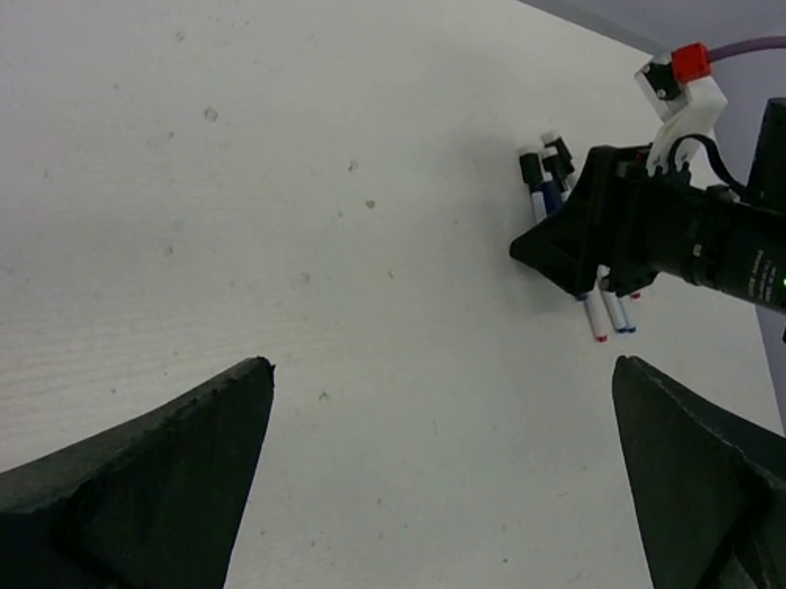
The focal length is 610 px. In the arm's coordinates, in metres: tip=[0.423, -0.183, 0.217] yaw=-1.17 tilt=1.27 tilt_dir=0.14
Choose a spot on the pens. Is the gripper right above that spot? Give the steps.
Pens: at (597, 315)
Spot straight below the gripper: (195, 421)
Gap right in the image ≈ 0.320 m
Gap up in the image ≈ 0.106 m
Image right, in the arm's axes = (cos(yaw), sin(yaw)) = (cos(-1.17), sin(-1.17)) = (0.390, -0.921)
Image up, in the arm's axes = (-sin(yaw), cos(yaw)) = (0.921, 0.390)
Move = gap right × image right + gap up × image up = 0.320 × (0.390, -0.921) + 0.106 × (0.921, 0.390) = (0.222, -0.253) m
Goal = tip + move = (0.423, -0.183) + (0.222, -0.253) = (0.645, -0.436) m
Length of the move = √(0.222² + (-0.253)²) = 0.337 m
Lined up (within 0.02 m)? 0.337 ≥ 0.02, so no
